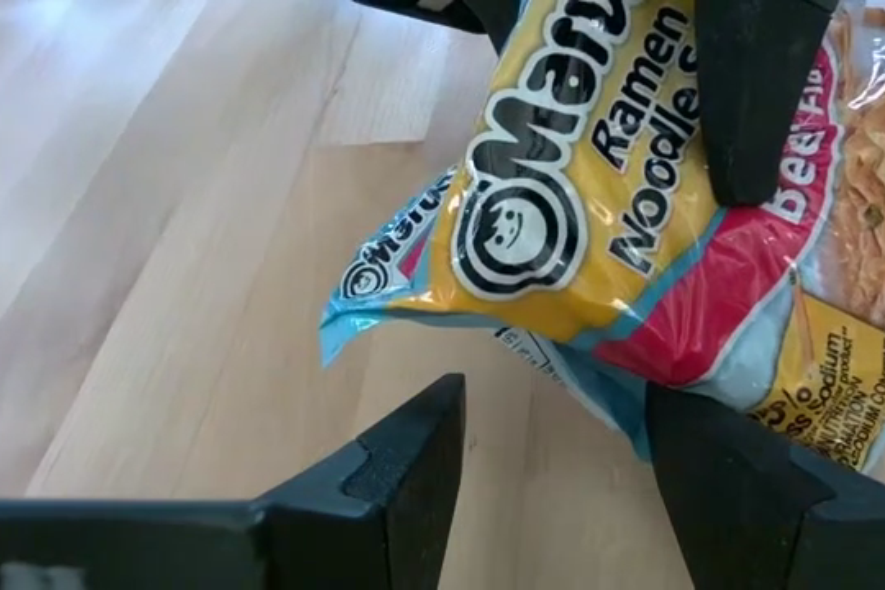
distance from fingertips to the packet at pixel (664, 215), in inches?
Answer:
About 1.6in
